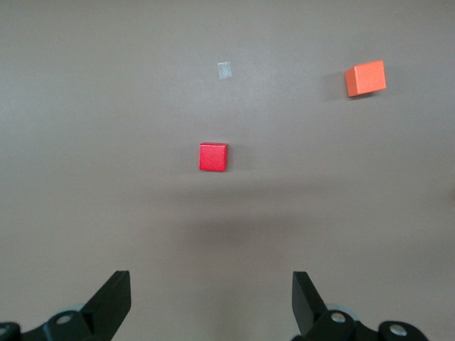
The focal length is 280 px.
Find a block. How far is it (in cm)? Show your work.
Location: (365, 78)
Opposite edges: (362, 64), (368, 92)
Apparent span = sqrt((368 - 362)**2 + (92 - 64)**2) = 29 px
Real span ~ 5.0 cm
Distance = focal length * real span / apparent span = 280 * 5.0 / 29 = 48.3 cm
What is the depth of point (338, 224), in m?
0.567
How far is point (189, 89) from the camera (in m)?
0.540
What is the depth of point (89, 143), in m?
0.568
